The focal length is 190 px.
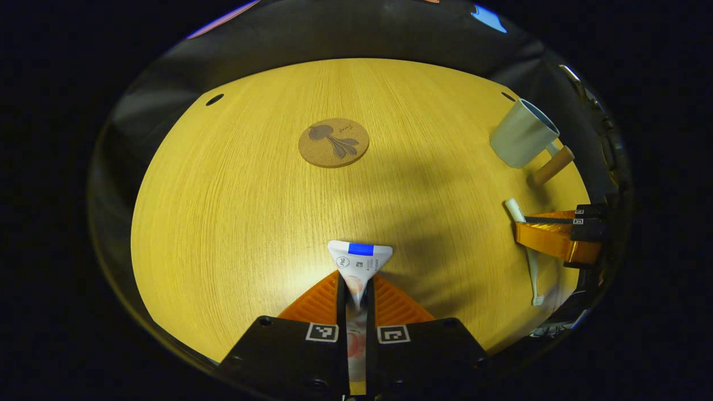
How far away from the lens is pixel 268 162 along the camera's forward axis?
0.645 ft

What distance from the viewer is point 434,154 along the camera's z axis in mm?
204

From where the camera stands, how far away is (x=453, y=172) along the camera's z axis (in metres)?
0.193

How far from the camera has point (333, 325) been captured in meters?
0.068

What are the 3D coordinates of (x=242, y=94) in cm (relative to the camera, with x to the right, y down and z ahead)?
(-25.9, -27.6, 28.5)

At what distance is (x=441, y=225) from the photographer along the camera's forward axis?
166mm

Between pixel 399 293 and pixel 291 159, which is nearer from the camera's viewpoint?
pixel 399 293

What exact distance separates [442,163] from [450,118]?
0.393 feet

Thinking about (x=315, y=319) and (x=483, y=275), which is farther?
(x=483, y=275)

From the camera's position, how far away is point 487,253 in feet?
0.497

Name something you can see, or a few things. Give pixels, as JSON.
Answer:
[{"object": "brush", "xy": [533, 274]}]

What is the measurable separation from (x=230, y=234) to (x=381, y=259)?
0.512 feet

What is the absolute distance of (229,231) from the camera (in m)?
0.159

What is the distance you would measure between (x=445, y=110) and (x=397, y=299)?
315 mm

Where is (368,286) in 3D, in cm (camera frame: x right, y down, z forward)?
(0.9, 7.0, 11.7)

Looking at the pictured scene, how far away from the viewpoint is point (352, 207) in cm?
17.4

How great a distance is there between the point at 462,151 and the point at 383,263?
196mm

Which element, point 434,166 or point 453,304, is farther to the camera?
point 434,166
